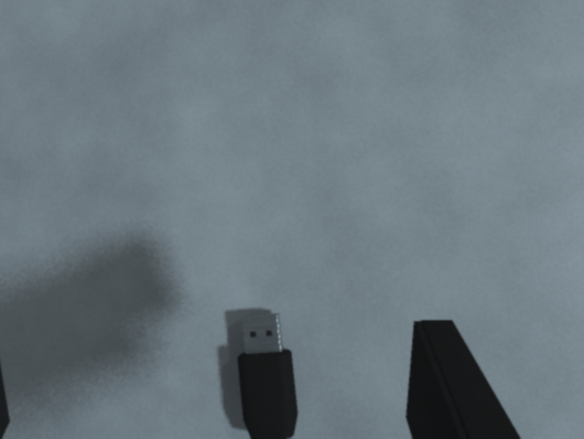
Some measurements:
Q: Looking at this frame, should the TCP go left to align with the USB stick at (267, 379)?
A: no
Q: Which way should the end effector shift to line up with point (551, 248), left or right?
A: right
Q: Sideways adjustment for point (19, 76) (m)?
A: left: 0.080 meters
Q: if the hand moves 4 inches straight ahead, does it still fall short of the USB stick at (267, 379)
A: no
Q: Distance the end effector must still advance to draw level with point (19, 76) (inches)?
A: about 5.5 inches
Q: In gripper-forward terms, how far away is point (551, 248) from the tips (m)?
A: about 0.073 meters
